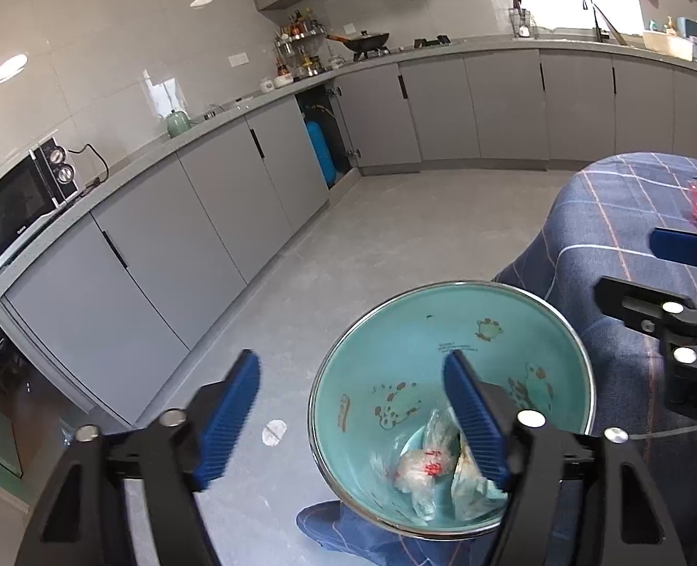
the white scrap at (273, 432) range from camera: 88 centimeters
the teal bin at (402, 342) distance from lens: 33 centimeters
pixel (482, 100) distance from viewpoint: 146 centimeters
